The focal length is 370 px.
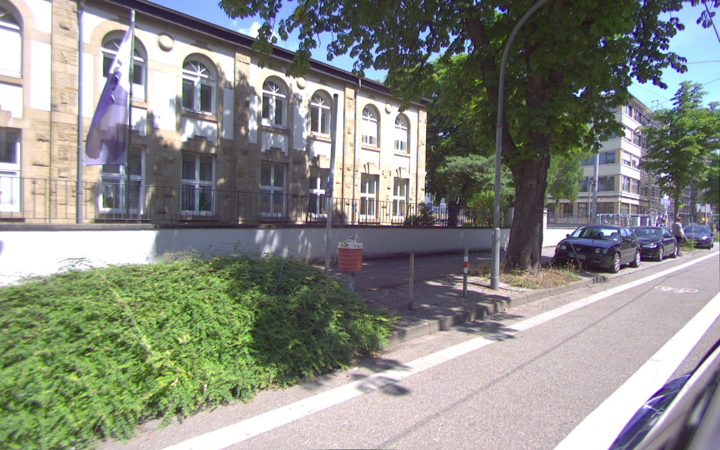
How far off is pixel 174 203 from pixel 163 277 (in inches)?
408

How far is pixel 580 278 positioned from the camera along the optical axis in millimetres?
9133

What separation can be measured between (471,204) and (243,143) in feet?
34.9

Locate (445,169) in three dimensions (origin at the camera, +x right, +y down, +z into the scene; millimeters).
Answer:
(6238, -3412, 25632)

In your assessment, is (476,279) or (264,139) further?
(264,139)

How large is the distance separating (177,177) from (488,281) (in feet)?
35.9

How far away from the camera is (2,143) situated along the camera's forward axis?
11.4 metres

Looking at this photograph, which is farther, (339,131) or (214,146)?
(214,146)

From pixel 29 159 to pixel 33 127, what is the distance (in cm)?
93

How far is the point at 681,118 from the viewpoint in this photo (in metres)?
19.7

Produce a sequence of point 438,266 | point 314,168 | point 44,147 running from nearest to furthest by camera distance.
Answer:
1. point 438,266
2. point 44,147
3. point 314,168

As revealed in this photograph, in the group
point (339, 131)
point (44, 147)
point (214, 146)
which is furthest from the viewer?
point (214, 146)

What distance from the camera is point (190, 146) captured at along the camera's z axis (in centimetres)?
1355

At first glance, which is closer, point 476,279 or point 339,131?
point 339,131

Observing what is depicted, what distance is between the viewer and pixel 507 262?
30.6ft

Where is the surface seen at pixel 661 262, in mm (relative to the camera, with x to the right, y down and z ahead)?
(11779, 1559, 14313)

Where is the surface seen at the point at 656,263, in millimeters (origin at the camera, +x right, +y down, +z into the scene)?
(11313, 1551, 13974)

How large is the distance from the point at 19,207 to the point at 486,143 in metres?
13.3

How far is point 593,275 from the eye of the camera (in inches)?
382

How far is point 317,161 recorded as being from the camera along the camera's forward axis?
17.1m

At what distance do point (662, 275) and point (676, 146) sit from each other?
13822 millimetres

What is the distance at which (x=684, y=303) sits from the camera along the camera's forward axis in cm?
699

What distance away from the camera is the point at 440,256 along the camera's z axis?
12439 millimetres
